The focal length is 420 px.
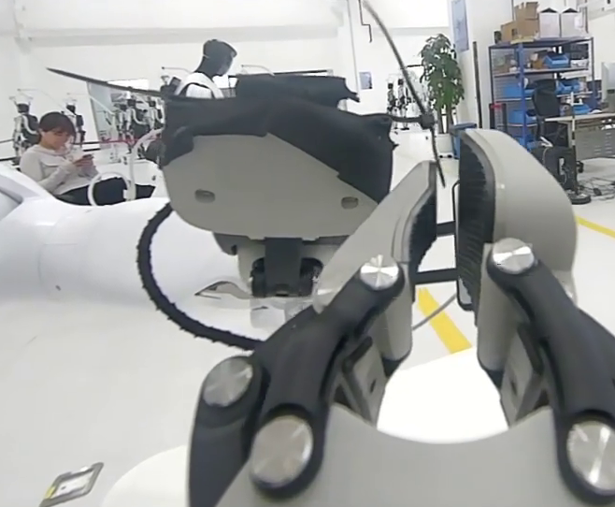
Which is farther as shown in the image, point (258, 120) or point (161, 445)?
point (161, 445)

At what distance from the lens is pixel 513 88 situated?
4653mm

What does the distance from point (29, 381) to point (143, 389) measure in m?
0.603

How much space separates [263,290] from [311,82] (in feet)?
0.282

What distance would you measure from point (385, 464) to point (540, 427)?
0.023 metres

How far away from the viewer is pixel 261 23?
6.831 metres

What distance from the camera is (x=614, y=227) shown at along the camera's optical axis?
2.519 metres

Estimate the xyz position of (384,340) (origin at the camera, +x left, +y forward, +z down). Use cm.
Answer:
(-1.6, 8.8, 1.7)

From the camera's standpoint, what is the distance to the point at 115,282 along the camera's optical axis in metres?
0.375

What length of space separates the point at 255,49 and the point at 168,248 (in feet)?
24.539

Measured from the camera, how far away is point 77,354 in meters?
2.632

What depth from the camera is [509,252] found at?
0.267 feet

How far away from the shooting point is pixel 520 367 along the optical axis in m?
0.078

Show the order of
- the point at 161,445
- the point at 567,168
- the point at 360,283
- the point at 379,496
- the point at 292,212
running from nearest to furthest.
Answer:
the point at 379,496 < the point at 360,283 < the point at 292,212 < the point at 161,445 < the point at 567,168

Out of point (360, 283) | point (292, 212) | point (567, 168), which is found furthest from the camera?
point (567, 168)

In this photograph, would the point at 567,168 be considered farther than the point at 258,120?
Yes

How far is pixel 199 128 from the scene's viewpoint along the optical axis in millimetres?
114

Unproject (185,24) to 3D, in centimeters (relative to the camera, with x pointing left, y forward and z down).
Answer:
(187.3, 682.8, -361.3)

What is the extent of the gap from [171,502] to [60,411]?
1.802 metres

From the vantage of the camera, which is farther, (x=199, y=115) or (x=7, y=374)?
(x=7, y=374)

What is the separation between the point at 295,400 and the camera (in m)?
0.073

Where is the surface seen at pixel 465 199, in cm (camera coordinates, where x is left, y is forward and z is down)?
(-4.2, 10.6, -1.4)

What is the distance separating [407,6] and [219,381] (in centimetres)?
765.2
